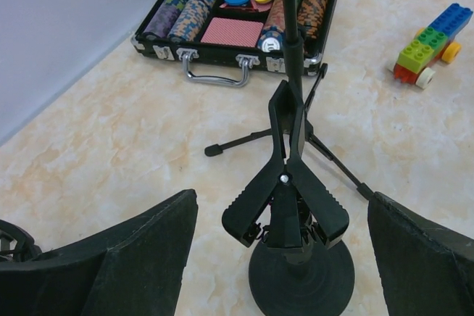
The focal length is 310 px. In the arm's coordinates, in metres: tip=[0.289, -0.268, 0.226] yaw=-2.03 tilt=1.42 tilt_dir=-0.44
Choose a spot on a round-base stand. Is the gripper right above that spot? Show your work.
Round-base stand: at (302, 293)
Going straight down, the gripper lands at: (279, 200)
Gap right in the image ≈ -0.003 m
Gap up in the image ≈ -0.013 m
Image right, in the arm's axes = (cos(yaw), sin(yaw)) = (cos(-2.03), sin(-2.03)) = (-0.443, -0.896)
Image up, in the arm's axes = (-sin(yaw), cos(yaw)) = (0.896, -0.443)
Move = gap right × image right + gap up × image up = -0.003 × (-0.443, -0.896) + (-0.013) × (0.896, -0.443) = (-0.010, 0.008) m
Target = tip + move = (0.289, -0.268) + (-0.010, 0.008) = (0.279, -0.260) m
Distance to move = √((-0.010)² + 0.008²) = 0.013 m
Lined up (within 0.02 m)? 0.013 < 0.02, so yes
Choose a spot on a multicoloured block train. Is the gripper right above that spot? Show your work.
Multicoloured block train: at (433, 46)
Going straight down, the gripper lands at: (279, 200)
Gap right in the image ≈ 0.181 m
Gap up in the image ≈ 0.276 m
Image right, in the arm's axes = (cos(yaw), sin(yaw)) = (cos(-2.03), sin(-2.03)) = (-0.443, -0.896)
Image up, in the arm's axes = (-sin(yaw), cos(yaw)) = (0.896, -0.443)
Move = gap right × image right + gap up × image up = 0.181 × (-0.443, -0.896) + 0.276 × (0.896, -0.443) = (0.167, -0.284) m
Target = tip + move = (0.289, -0.268) + (0.167, -0.284) = (0.456, -0.552) m
Distance to move = √(0.167² + (-0.284)²) = 0.329 m
Lined up (within 0.02 m)? 0.329 ≥ 0.02, so no
